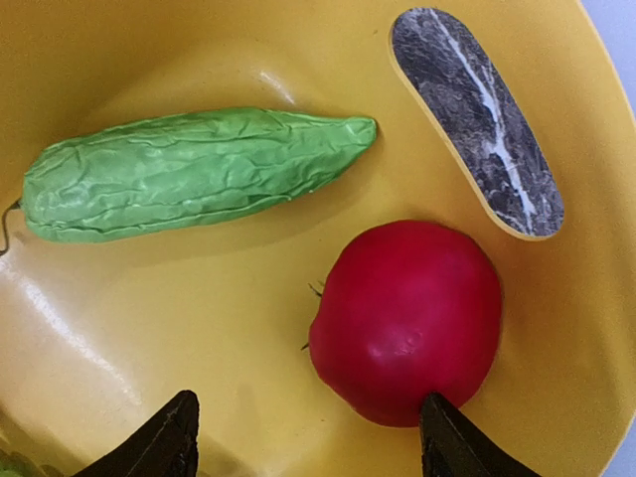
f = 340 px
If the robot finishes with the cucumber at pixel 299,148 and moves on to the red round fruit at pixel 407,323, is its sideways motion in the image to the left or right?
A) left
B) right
B)
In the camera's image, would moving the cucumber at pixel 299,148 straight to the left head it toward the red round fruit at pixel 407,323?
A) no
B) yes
A)
